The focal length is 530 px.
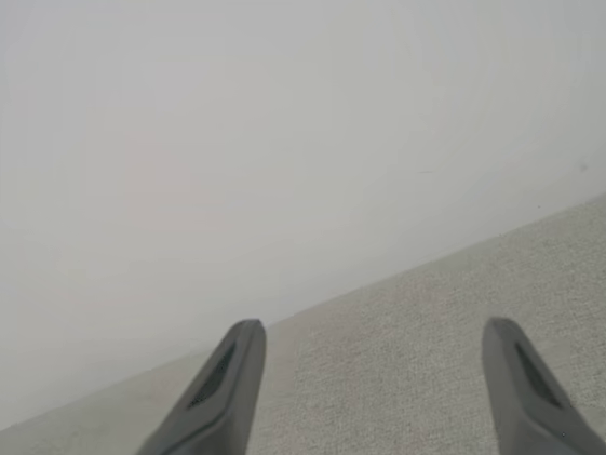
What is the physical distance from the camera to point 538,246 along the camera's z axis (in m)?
0.377

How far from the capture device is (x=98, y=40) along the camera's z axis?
56.5cm

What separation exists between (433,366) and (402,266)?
322mm

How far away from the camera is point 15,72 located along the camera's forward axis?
1.934ft

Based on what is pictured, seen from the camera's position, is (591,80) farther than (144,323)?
No

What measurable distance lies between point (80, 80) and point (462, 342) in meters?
0.476

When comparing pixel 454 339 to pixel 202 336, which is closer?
pixel 454 339

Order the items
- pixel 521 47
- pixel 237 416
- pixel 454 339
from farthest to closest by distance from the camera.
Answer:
1. pixel 521 47
2. pixel 454 339
3. pixel 237 416

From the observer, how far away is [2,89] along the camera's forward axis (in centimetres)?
59.9

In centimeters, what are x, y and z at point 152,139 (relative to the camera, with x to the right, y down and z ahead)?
(-16.2, -9.5, 60.4)

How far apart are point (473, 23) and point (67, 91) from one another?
16.72 inches

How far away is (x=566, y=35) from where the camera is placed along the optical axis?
1.660 feet

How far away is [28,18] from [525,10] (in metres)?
0.492

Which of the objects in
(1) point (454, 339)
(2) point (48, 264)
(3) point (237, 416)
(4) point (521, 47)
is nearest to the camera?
(3) point (237, 416)

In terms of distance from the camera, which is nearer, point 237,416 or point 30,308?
point 237,416

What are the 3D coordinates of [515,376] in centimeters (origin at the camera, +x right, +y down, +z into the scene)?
(3.6, 2.5, 8.6)

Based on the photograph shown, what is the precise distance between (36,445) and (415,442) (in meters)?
0.394

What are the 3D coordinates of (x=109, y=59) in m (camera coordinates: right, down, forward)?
(-0.196, -0.171, 0.571)

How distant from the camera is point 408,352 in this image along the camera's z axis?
1.125ft

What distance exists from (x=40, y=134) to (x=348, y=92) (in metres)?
0.340

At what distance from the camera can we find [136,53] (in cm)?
56.6

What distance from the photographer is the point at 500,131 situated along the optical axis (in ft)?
1.818

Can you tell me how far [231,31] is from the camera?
0.545 m
